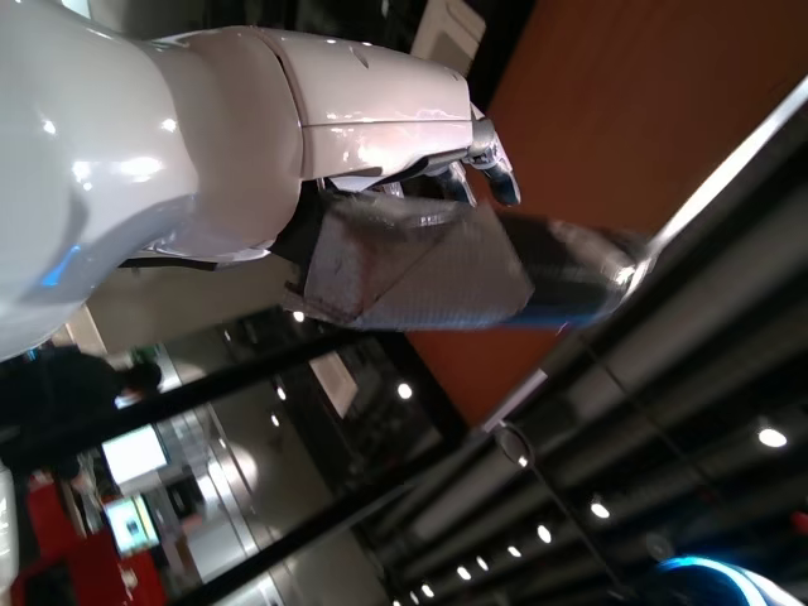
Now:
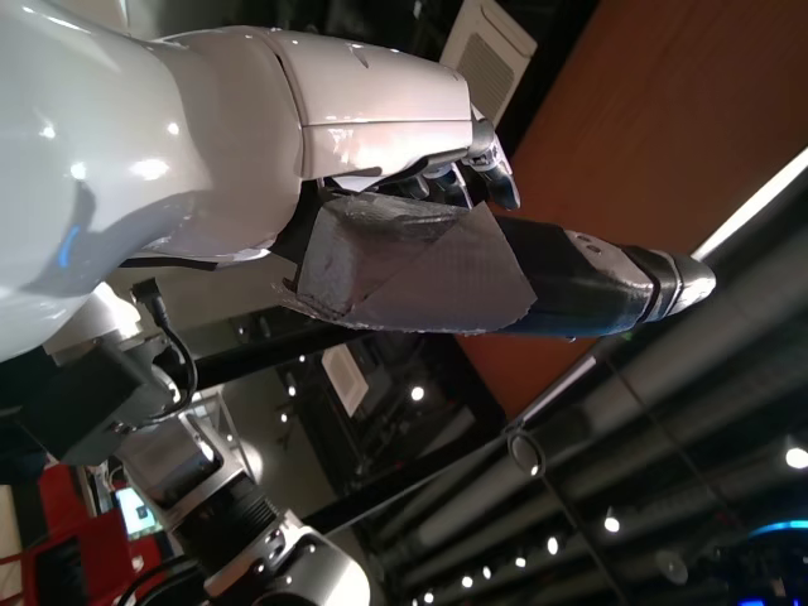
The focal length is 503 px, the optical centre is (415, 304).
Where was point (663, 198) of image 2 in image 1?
[588, 227]
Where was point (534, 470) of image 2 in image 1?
[522, 461]
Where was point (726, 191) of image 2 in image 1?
[642, 222]
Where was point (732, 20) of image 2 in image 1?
[636, 60]
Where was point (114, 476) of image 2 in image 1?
[103, 495]
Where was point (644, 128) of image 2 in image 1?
[567, 158]
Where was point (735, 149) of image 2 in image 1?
[647, 183]
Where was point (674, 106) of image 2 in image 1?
[592, 139]
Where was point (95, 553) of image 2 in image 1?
[85, 573]
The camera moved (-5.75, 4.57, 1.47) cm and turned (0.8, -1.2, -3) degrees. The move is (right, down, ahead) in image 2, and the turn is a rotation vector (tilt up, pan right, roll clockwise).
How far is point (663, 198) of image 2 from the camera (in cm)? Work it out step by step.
Match in image 1: (588, 227)
Lens distortion: small
Corrected for the turn = (588, 227) rotated by (-0.8, 1.2, 3) degrees = (603, 243)
Shift in x = 603 - 663 = -60 px
Pixels from centre = 603 - 415 = 188 px
Depth = (focal length · move right - pixels from centre · move ahead) / shift = (503 · (-5.75) - 188 · 1.47) / (-60) = (-2892.25 - 276.36) / (-60) = -3168.61 / (-60) = 52.8 cm
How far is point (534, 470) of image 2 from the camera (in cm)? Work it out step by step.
Match in image 1: (522, 461)
Lens distortion: small
Corrected for the turn = (522, 461) rotated by (-0.8, 1.2, 3) degrees = (525, 475)
Shift in x = 525 - 534 = -9 px, too small to triangulate
Depth by eye ≈ 372.7 cm
